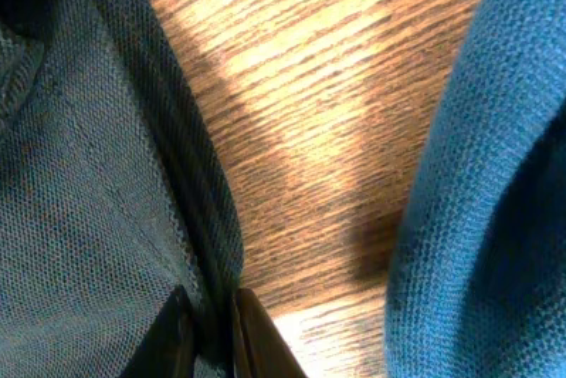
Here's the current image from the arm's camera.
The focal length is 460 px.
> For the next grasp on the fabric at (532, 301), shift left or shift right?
right
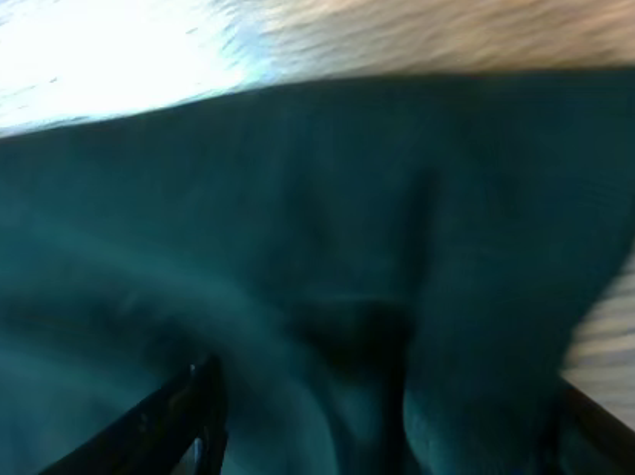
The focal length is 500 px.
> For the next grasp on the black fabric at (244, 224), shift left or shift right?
left
